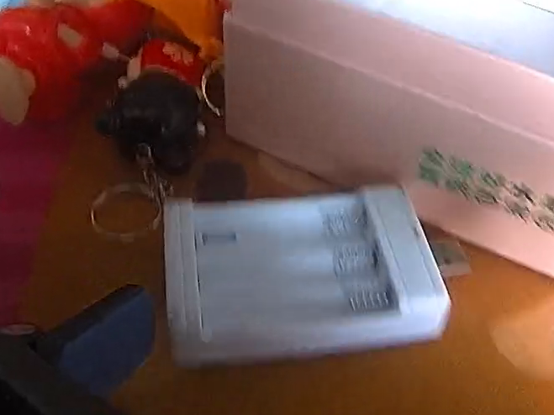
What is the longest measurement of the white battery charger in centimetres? Approx. 7.5 centimeters
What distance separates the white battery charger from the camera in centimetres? Approx. 16.8 centimeters
